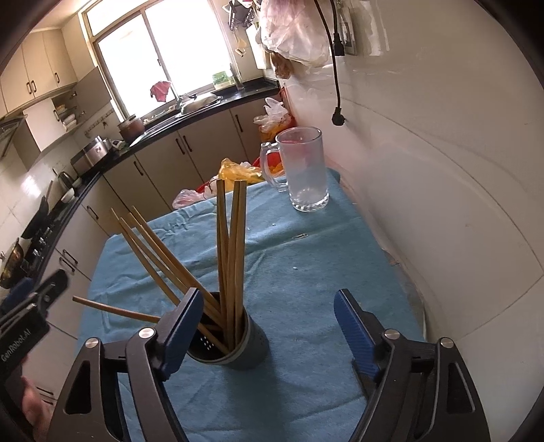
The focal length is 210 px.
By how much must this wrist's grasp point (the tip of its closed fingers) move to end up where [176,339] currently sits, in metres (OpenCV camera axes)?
(-0.040, 0.008, -0.055)

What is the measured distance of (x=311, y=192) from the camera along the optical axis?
379 mm

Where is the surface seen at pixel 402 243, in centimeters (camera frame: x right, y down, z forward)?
(31.4, 2.1, 41.7)

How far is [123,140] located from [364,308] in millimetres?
2087

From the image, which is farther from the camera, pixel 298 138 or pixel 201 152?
pixel 201 152

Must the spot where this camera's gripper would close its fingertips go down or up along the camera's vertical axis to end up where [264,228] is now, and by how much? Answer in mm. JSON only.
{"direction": "up", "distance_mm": 48}

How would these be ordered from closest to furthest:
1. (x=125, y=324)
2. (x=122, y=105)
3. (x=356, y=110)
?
(x=125, y=324) < (x=356, y=110) < (x=122, y=105)

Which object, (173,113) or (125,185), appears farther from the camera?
(173,113)

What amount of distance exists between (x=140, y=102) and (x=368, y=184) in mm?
1999

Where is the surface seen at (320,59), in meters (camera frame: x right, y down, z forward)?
(0.124, -0.419, 0.354)

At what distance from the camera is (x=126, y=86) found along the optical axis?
3.928ft

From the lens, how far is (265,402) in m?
0.203

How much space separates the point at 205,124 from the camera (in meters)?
1.153

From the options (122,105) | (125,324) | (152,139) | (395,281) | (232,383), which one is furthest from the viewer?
(122,105)

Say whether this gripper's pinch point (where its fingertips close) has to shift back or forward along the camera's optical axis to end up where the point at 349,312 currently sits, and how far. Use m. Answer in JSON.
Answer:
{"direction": "back", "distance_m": 0.038}

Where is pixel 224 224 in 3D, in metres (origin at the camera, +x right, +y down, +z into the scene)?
(-0.039, -0.009, 0.181)

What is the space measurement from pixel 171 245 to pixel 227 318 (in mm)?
299

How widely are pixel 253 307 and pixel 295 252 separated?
116mm

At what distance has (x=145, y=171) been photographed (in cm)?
127.9

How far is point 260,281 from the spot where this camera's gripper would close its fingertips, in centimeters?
20.4

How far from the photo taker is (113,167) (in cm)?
117.4

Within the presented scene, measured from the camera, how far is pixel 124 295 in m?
0.371

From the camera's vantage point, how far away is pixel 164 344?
0.219 ft

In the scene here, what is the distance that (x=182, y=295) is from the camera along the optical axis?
1.117ft

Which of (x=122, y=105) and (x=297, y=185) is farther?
(x=122, y=105)

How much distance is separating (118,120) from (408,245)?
7.215 ft

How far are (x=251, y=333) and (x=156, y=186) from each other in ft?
5.004
